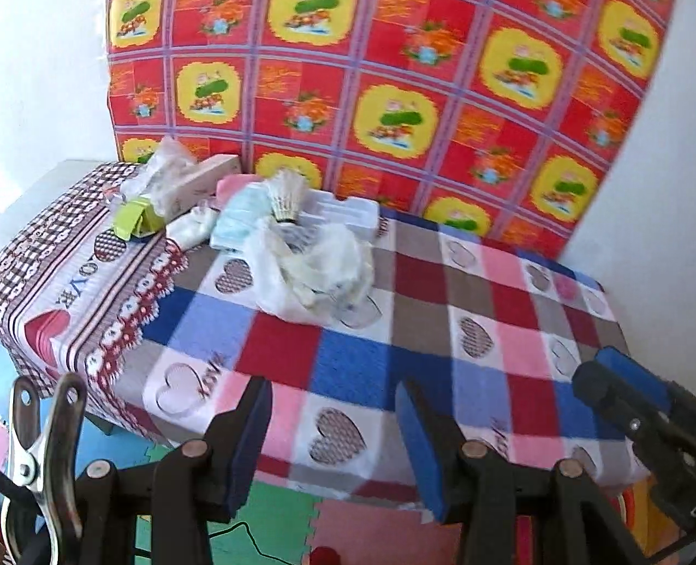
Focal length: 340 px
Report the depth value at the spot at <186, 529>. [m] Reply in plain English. The estimated depth of the spot at <186, 529> from the camera is 0.046 m.
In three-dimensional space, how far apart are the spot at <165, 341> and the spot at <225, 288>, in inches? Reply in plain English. The real-world distance between the spot at <165, 341> and the spot at <225, 288> is approximately 3.7 in.
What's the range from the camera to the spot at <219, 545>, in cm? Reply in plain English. The z-distance from the camera to the spot at <219, 545> is 67.6 cm.
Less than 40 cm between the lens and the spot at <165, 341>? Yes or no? yes
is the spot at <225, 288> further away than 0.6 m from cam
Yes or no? no
